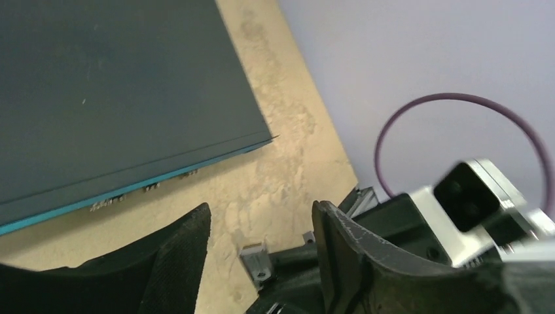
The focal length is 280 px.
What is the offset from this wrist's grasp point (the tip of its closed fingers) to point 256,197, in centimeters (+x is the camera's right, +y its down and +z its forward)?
(-3.1, 3.5, 29.5)

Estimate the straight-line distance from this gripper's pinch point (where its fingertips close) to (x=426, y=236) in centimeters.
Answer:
11.6

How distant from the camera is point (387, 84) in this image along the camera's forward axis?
2.049 feet

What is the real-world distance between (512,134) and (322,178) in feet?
1.213

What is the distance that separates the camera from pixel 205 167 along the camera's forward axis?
0.388 meters

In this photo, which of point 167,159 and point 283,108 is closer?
point 167,159

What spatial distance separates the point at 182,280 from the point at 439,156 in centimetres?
64.3

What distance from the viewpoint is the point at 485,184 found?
182mm

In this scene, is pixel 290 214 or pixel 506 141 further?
pixel 506 141

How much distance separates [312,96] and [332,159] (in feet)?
0.516

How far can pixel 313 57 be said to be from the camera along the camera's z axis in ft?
2.290

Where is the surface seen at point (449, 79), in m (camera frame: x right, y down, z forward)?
(0.336, -0.160, 0.556)

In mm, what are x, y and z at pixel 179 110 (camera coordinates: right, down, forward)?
(-121, -58, 333)

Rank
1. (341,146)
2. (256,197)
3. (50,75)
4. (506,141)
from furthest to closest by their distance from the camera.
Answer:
(341,146)
(506,141)
(256,197)
(50,75)

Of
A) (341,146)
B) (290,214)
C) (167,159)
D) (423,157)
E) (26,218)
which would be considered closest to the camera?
(26,218)

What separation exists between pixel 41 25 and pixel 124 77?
7.5cm

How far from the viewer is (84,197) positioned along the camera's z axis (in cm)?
23.7

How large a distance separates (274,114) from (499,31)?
1.392ft

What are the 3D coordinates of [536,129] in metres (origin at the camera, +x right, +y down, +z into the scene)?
(0.463, -0.055, 0.506)

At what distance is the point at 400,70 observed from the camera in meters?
0.601

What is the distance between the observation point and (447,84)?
0.561m

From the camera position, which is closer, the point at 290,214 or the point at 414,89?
the point at 290,214

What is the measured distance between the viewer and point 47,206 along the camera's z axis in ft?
0.712

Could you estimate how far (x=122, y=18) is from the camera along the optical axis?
0.311 m

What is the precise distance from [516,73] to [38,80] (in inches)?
26.91

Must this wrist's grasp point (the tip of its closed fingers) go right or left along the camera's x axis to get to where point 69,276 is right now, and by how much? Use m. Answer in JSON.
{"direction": "left", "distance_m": 0.027}

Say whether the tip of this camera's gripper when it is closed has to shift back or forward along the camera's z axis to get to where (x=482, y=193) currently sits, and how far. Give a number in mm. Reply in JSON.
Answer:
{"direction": "forward", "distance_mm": 36}
